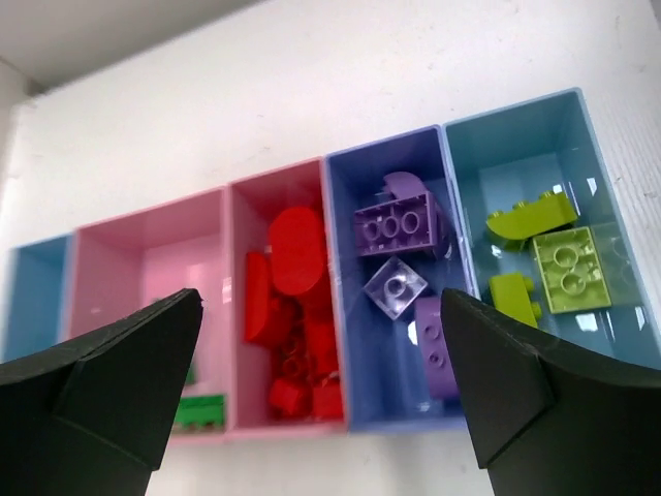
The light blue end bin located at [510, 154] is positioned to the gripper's right.
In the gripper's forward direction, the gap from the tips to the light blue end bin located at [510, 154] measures 143 mm.
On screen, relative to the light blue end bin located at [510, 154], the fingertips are lower.
